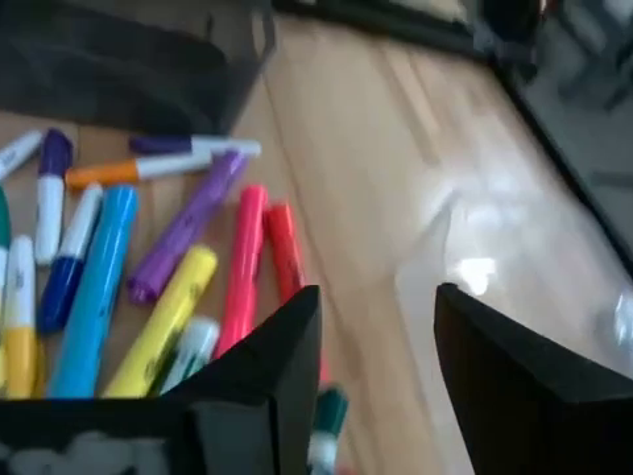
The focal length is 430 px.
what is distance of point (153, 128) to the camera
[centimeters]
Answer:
29.1 centimeters, roughly.
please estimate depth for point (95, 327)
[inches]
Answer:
Point (95, 327) sits about 8.0 inches away.
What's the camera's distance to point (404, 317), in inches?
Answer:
Maybe 11.4 inches.
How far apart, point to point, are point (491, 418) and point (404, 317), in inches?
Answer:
About 8.6 inches apart.
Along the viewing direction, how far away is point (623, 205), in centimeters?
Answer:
Approximately 243.1 centimeters.
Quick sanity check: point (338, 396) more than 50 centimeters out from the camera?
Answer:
No
